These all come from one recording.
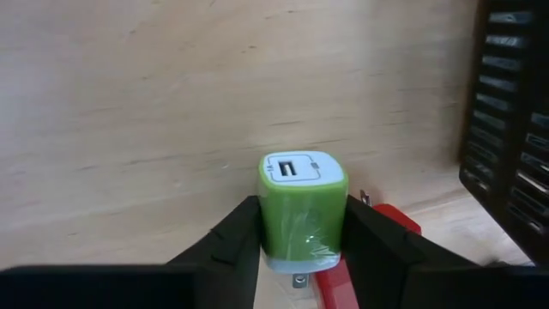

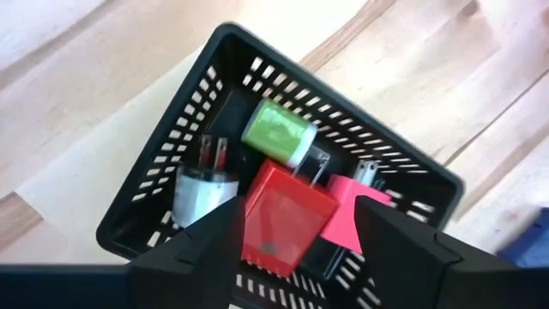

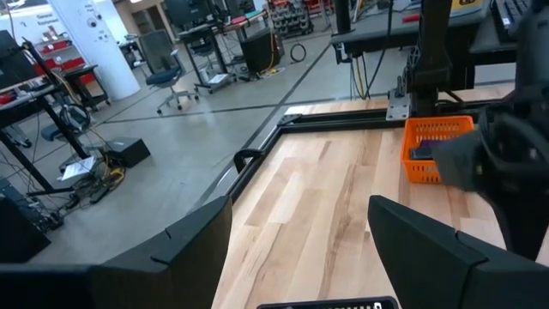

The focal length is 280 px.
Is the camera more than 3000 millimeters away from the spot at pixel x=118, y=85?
Yes
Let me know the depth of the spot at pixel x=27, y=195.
2853 millimeters
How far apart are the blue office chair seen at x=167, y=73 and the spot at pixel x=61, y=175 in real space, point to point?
2002 millimeters
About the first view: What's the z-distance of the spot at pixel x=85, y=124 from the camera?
88 millimeters
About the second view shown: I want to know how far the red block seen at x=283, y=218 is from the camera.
154 millimeters
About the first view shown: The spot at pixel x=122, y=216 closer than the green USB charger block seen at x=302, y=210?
No
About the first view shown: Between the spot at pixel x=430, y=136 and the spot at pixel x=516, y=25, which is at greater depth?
The spot at pixel x=430, y=136
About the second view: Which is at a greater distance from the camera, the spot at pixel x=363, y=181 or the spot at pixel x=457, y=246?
The spot at pixel x=363, y=181
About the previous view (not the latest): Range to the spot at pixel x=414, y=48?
200 millimeters
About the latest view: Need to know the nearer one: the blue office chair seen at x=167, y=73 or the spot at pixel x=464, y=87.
The spot at pixel x=464, y=87
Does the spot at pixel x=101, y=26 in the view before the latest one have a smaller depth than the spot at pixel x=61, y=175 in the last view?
Yes
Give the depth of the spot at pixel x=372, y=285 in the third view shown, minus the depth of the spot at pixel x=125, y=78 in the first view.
273 millimeters
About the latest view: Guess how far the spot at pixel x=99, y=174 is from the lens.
3118 millimeters
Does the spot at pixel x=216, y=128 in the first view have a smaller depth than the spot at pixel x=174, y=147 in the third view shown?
Yes
